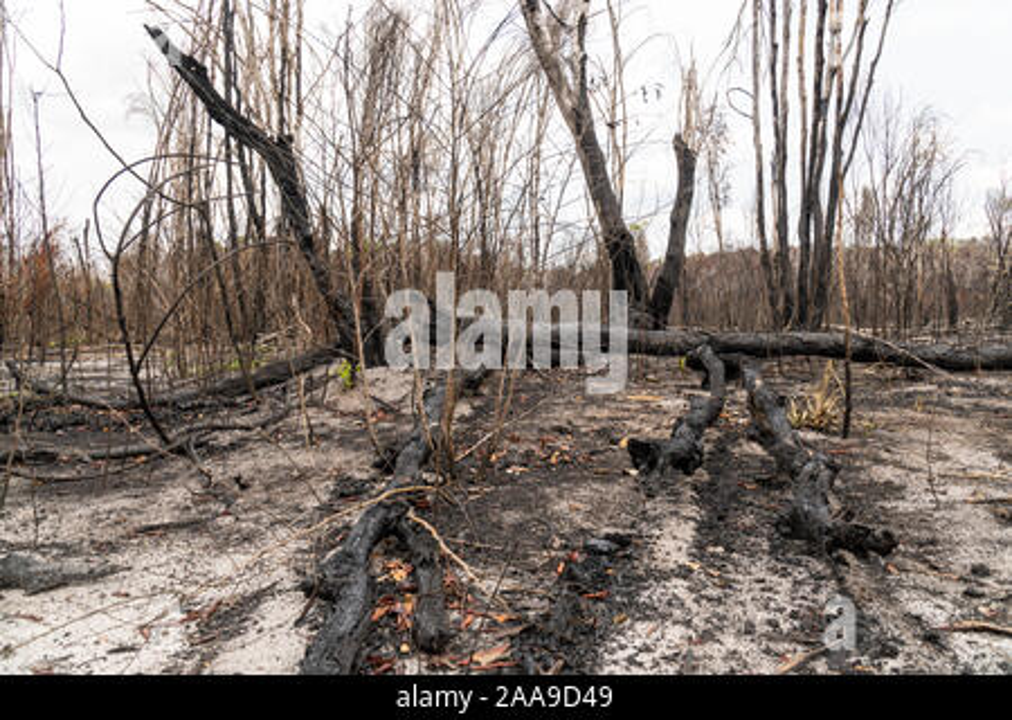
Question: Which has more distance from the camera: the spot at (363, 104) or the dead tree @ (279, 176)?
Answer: The dead tree @ (279, 176).

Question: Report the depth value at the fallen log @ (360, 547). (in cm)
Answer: Around 299cm.

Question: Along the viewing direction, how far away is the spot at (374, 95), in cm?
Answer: Around 384cm.

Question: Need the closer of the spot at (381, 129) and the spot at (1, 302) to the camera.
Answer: The spot at (381, 129).

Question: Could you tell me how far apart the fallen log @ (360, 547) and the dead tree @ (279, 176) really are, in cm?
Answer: Around 276cm.

